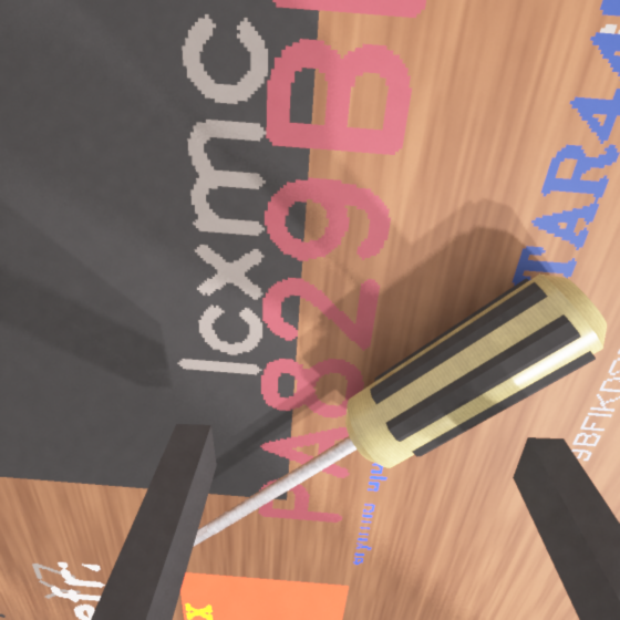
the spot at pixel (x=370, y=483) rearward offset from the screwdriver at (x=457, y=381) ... 4 cm.
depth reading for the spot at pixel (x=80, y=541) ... 13 cm.
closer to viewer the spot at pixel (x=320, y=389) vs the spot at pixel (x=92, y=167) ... The spot at pixel (x=92, y=167).
